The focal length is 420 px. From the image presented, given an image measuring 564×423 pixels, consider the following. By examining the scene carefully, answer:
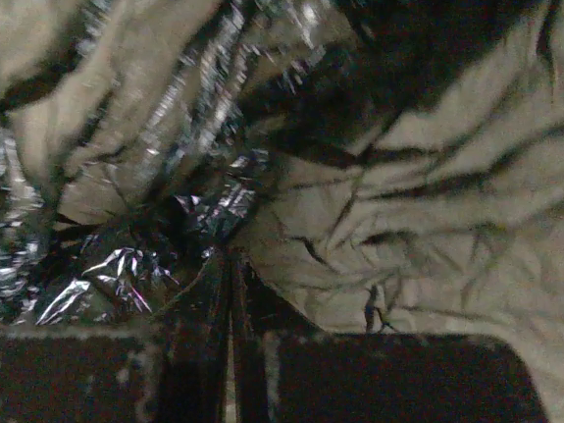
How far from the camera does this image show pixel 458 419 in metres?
0.032

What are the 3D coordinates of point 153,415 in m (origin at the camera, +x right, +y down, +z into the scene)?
(-0.009, 0.015, 0.030)

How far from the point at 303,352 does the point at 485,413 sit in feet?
0.044

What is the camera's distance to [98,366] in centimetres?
3.1

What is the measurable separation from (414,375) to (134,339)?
0.022m

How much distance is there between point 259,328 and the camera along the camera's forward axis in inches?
3.10

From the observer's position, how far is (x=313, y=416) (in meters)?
0.031

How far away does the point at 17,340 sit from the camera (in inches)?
1.28

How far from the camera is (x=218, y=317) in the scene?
0.286ft

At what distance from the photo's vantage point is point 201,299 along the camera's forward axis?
0.094 meters

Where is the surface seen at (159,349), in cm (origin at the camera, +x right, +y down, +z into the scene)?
(-1.0, 1.1, 3.3)

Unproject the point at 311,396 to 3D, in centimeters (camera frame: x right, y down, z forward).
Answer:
(0.2, 1.4, 3.2)

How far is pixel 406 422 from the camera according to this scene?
1.24 inches

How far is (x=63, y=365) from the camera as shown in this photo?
31 mm
